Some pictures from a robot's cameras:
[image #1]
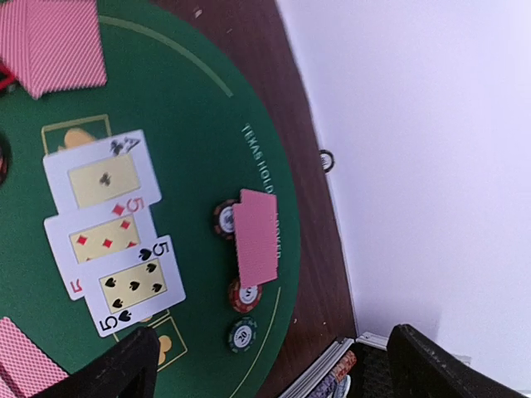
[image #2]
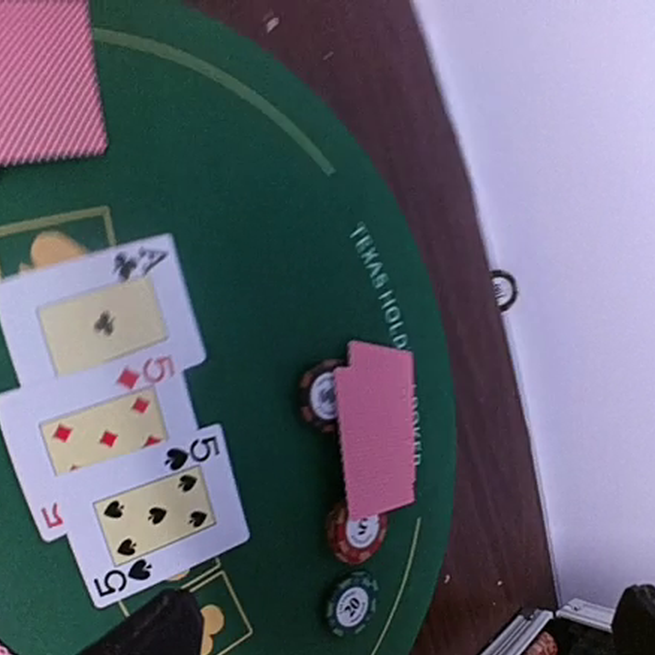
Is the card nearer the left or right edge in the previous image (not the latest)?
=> Left
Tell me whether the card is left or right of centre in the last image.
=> Left
